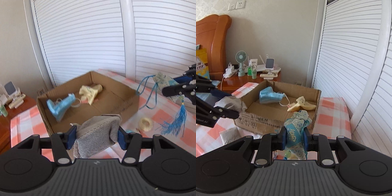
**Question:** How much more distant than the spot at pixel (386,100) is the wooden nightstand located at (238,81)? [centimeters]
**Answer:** 52

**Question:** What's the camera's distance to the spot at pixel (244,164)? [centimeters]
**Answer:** 5

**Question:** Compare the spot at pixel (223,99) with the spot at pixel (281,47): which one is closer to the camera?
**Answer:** spot at pixel (223,99)

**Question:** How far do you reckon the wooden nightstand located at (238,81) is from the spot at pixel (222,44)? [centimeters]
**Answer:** 38

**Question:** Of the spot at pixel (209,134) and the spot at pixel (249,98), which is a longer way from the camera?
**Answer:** spot at pixel (249,98)

